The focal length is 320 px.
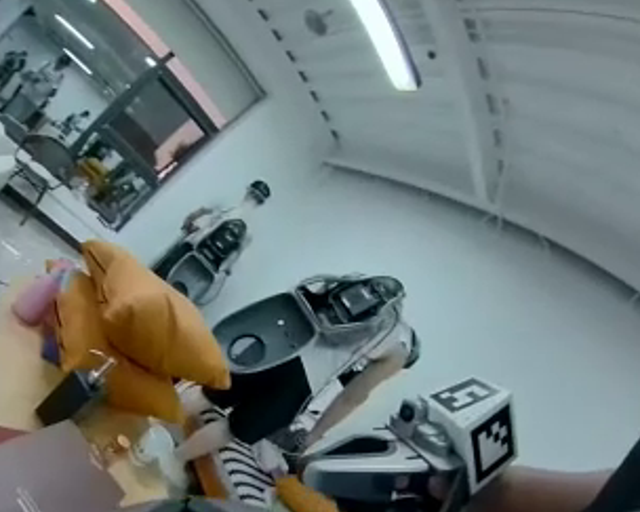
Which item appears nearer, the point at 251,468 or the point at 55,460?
the point at 55,460

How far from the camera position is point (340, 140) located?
382.5 centimetres

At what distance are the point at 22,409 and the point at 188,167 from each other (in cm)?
307.9

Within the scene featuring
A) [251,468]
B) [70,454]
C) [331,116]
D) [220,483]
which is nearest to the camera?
[70,454]

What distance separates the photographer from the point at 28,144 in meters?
1.956

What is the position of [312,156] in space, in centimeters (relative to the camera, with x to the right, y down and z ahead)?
(-4.9, -111.1, 381.5)

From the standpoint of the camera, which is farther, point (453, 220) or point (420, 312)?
point (453, 220)

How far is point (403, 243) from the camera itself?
2.736 meters

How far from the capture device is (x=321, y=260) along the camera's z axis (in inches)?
115.63

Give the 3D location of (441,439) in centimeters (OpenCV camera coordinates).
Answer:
(11.1, 14.1, 25.0)

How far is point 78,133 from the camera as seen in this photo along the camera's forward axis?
8.681 ft

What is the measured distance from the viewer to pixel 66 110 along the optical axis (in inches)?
101.84

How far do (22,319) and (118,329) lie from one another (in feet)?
0.988

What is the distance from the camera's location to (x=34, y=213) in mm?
2117

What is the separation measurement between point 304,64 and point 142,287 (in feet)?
10.758

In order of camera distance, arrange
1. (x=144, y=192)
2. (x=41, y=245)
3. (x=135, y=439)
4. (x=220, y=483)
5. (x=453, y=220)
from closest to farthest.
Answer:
(x=135, y=439), (x=220, y=483), (x=41, y=245), (x=453, y=220), (x=144, y=192)

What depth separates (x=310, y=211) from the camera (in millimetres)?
3497

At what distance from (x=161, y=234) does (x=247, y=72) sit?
1.950 metres

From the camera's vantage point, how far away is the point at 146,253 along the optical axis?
2.961 metres

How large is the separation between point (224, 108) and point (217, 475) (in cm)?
341.4

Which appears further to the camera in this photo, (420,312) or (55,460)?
(420,312)

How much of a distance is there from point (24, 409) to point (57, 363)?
189 millimetres

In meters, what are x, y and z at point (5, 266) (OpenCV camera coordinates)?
(-1.714, -0.066, 1.234)
